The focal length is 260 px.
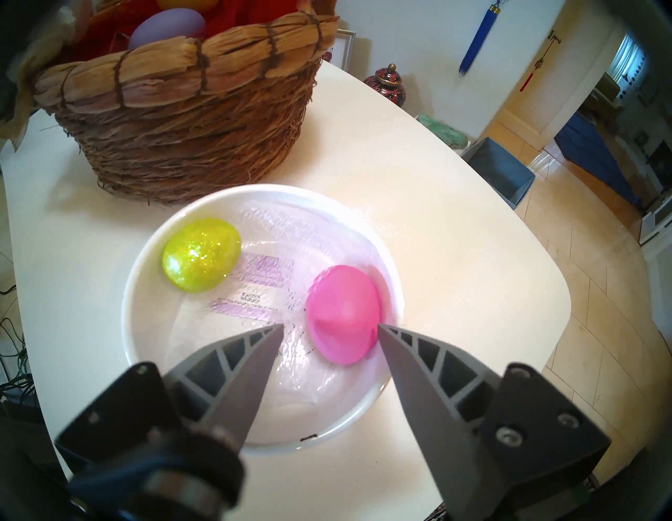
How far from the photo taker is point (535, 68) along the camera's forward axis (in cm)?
101.2

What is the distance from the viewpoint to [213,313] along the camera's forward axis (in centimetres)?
15.0

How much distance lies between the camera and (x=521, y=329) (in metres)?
0.197

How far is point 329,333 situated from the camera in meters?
0.125

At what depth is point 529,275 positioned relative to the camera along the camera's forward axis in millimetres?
227

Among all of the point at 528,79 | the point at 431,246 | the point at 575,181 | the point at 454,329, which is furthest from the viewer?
the point at 575,181

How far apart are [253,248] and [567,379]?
1.641m

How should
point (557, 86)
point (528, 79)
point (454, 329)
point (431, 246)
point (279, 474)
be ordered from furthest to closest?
point (557, 86) → point (528, 79) → point (431, 246) → point (454, 329) → point (279, 474)

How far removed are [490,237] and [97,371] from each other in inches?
13.22

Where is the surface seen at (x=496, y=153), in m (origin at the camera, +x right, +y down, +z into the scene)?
(0.859, -0.543, 1.218)

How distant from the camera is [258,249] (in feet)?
0.559

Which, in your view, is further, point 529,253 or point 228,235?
point 529,253

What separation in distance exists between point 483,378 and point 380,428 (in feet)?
0.345

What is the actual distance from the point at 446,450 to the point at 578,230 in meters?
2.416

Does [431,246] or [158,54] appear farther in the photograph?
[431,246]

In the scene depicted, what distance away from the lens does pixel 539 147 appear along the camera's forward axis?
1965 millimetres

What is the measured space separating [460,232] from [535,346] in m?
0.120

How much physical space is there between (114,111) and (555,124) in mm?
2772

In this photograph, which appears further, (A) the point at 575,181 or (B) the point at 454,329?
(A) the point at 575,181

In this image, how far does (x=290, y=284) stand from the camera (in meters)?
0.167

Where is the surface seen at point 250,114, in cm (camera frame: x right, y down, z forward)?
(-5.1, -9.0, 15.2)

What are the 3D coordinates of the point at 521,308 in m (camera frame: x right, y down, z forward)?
(0.168, 0.045, 0.207)

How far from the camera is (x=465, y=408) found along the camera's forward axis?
6.6 cm
